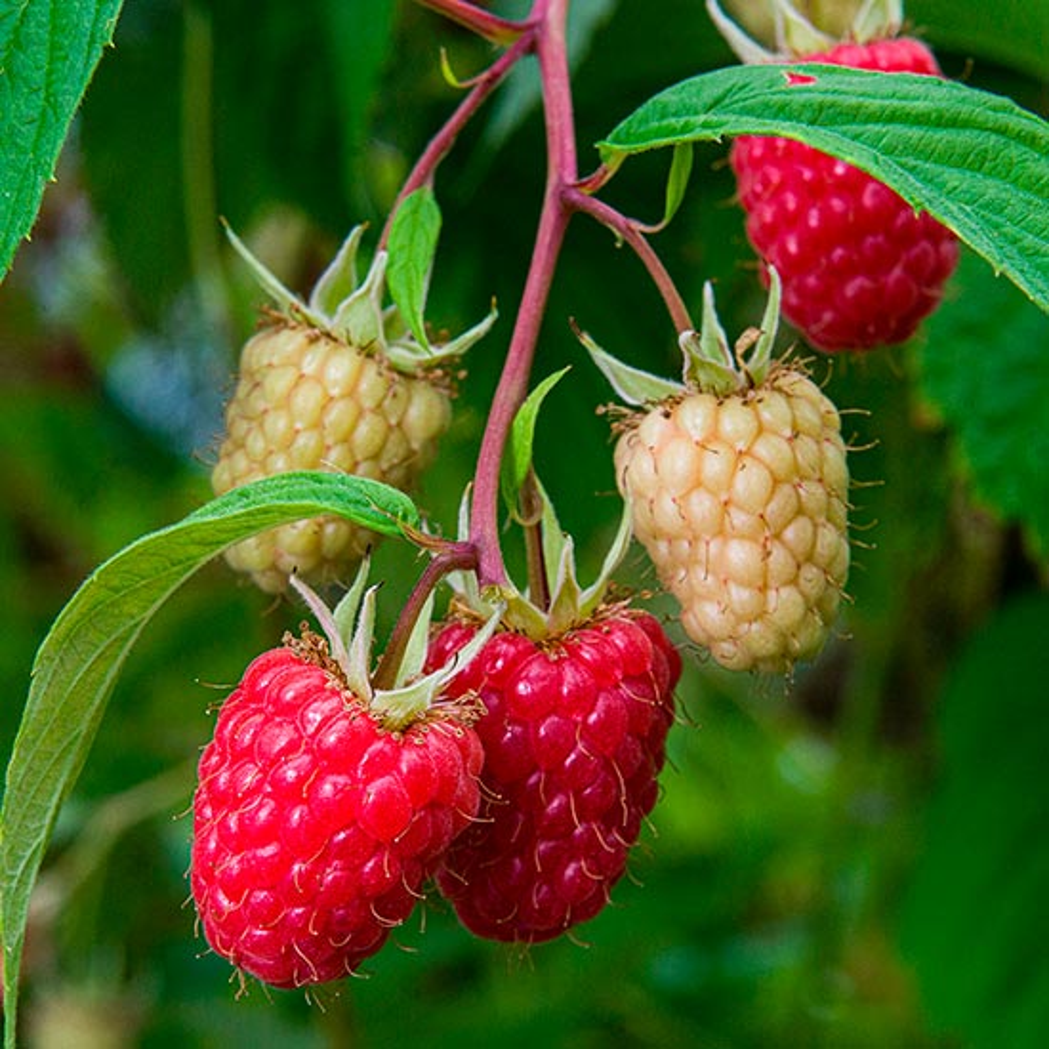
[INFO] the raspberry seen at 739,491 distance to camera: 206 millimeters
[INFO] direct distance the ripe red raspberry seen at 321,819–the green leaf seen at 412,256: 50 millimeters
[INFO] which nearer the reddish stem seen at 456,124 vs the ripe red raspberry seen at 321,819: The ripe red raspberry
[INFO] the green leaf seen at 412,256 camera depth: 217 millimeters
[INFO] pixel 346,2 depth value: 274 millimeters
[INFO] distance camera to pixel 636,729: 209 millimeters
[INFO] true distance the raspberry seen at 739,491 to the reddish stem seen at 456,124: 43 millimeters
